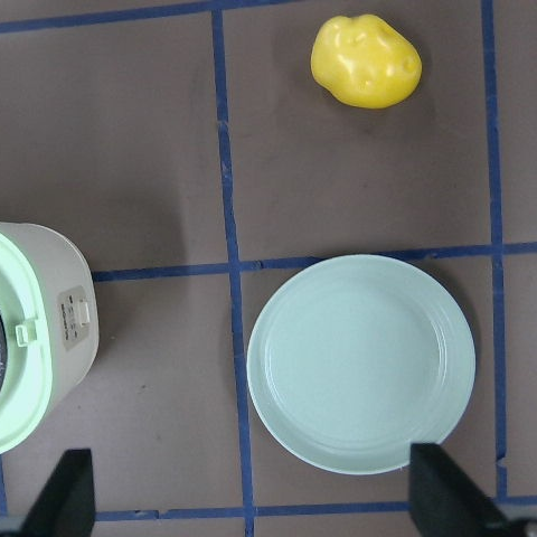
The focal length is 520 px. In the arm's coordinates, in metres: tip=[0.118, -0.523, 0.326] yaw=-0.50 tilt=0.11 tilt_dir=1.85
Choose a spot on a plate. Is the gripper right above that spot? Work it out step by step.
Plate: at (361, 352)
Going straight down, the gripper lands at: (249, 324)
Error right in the image ≈ 0.102 m
Error up in the image ≈ -0.026 m
Image right, in the arm's axes = (cos(yaw), sin(yaw)) = (cos(-0.50), sin(-0.50)) = (0.878, -0.479)
Image up, in the arm's axes = (-sin(yaw), cos(yaw)) = (0.479, 0.878)
Move = error right × image right + error up × image up = 0.102 × (0.878, -0.479) + (-0.026) × (0.479, 0.878) = (0.077, -0.072) m
Goal = tip + move = (0.118, -0.523) + (0.077, -0.072) = (0.195, -0.595) m
Distance to move = √(0.077² + (-0.072)²) = 0.105 m
Lined up (within 0.02 m)? 0.105 ≥ 0.02, so no
